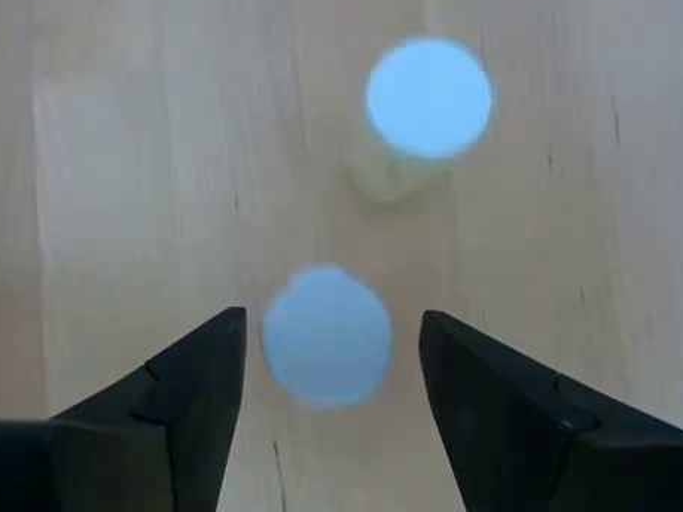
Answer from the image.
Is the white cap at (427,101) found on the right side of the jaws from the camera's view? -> Yes.
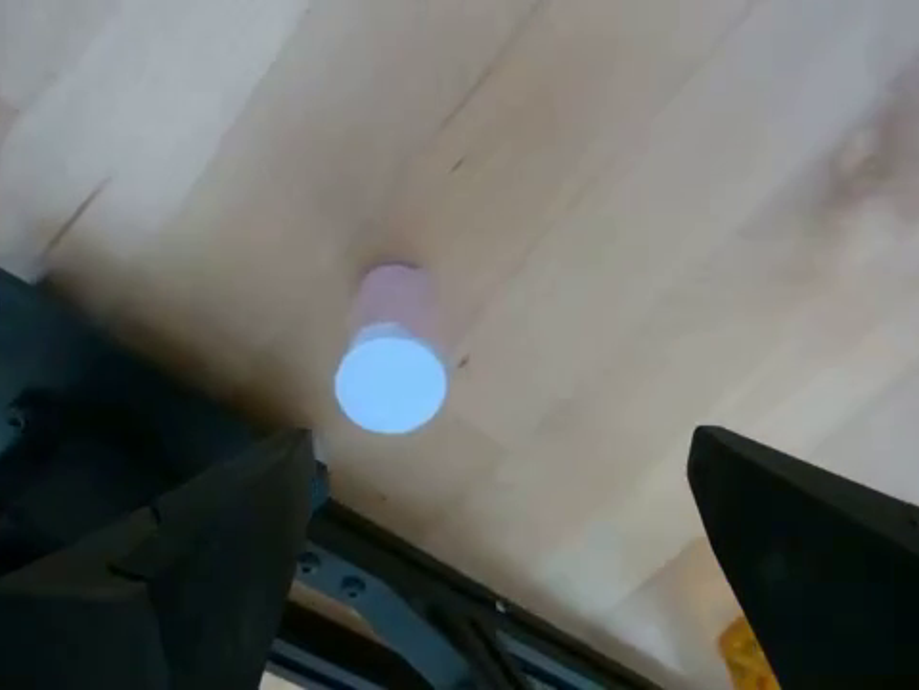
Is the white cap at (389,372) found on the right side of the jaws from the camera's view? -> No.
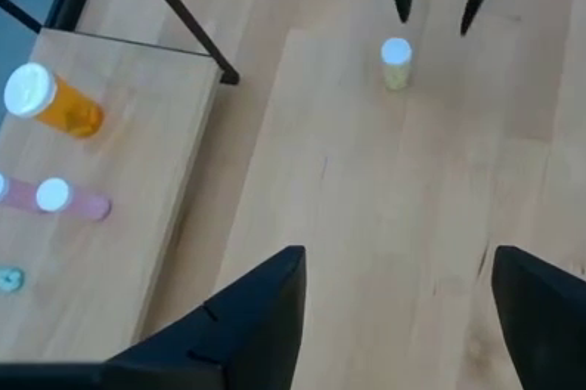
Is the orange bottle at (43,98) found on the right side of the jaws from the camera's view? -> No.
